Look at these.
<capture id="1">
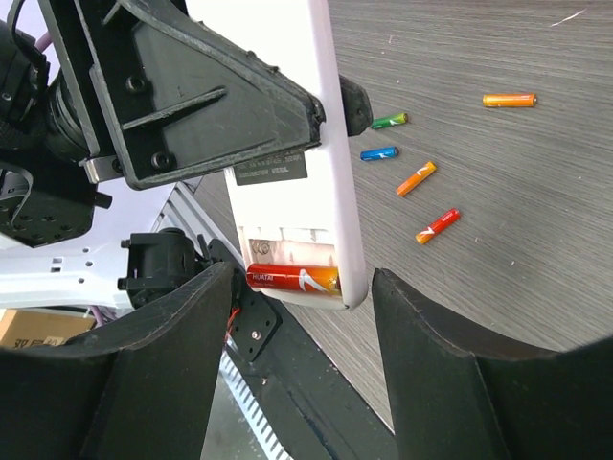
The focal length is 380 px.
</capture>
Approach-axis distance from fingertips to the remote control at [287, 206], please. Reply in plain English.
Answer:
Roughly 0.6 cm.
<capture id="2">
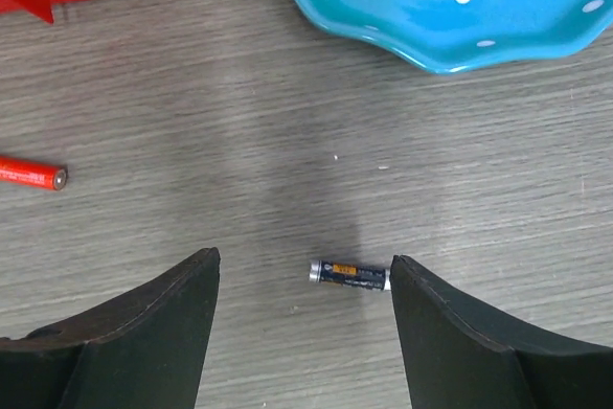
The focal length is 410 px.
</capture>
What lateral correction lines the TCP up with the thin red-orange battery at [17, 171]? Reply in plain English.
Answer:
About 12.2 cm left.
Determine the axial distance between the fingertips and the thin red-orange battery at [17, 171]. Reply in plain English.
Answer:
Estimated 4.1 cm.
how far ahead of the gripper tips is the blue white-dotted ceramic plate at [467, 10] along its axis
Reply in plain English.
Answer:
Looks like 9.0 cm.
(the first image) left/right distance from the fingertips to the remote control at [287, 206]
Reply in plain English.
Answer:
For the remote control at [287, 206]: 0.4 cm left.
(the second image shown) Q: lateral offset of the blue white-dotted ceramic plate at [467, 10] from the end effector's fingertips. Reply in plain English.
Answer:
6.7 cm right to line up with the blue white-dotted ceramic plate at [467, 10].
